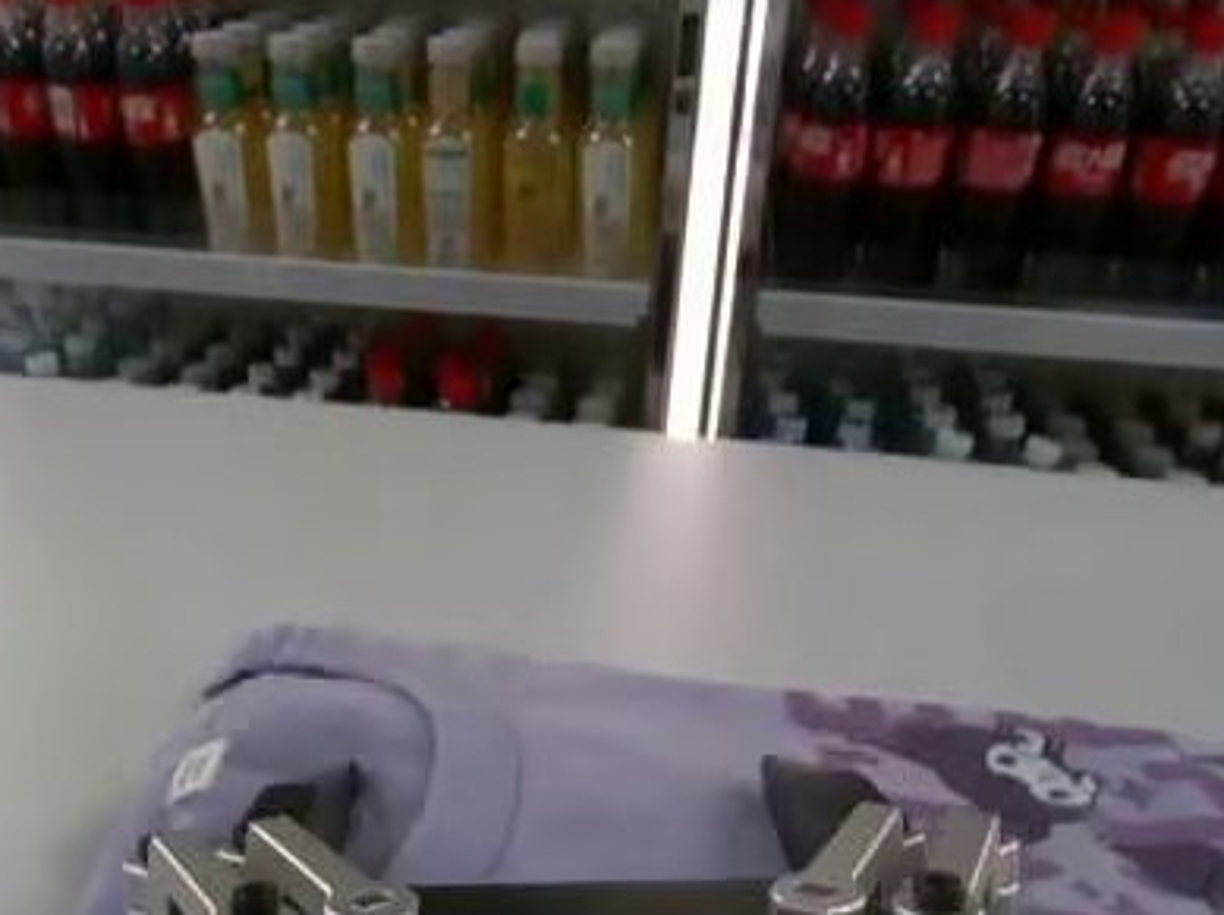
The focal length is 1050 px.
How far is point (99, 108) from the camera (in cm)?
96.5
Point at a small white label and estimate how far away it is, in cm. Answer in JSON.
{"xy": [221, 165], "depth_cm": 96.7}
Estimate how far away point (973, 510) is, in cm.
41.0
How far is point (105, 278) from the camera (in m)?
1.03
